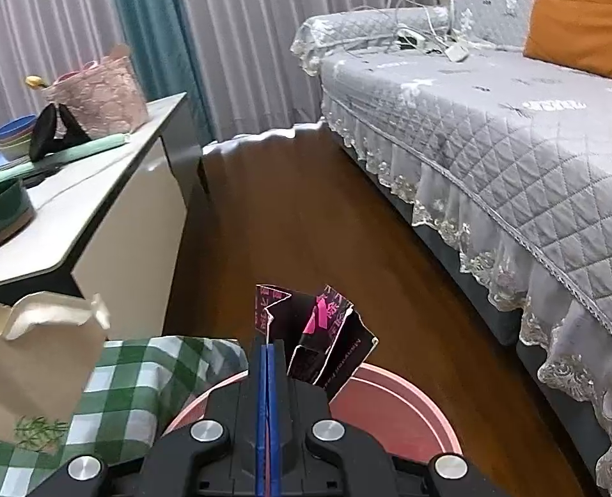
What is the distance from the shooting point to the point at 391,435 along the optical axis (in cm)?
32.7

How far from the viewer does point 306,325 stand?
0.446ft

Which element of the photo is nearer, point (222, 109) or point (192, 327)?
point (192, 327)

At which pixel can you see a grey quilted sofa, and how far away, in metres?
(585,173), 0.323 metres

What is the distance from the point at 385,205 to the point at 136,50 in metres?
1.552

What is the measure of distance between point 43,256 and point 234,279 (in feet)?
2.180

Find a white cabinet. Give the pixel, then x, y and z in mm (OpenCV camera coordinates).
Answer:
[61, 236], at (-259, -14, 359)

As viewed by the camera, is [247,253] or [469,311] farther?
[247,253]

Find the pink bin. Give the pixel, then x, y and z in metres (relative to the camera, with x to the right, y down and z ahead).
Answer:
(393, 415), at (0.080, 0.146, 0.320)

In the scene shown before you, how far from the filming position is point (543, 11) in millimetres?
799

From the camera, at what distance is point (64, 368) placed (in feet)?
0.554

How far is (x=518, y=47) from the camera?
107.3cm

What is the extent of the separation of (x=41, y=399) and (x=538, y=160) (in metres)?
0.506

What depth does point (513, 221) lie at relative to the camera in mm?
465

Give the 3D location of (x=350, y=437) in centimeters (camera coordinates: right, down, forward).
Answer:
(1.0, 4.0, 7.7)

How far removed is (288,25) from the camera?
1.895 m

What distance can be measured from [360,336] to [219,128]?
216.9 cm

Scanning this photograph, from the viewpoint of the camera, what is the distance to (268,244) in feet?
3.634

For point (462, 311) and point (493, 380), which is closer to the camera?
point (493, 380)

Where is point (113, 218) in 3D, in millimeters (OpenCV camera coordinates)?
(-248, -40, 464)
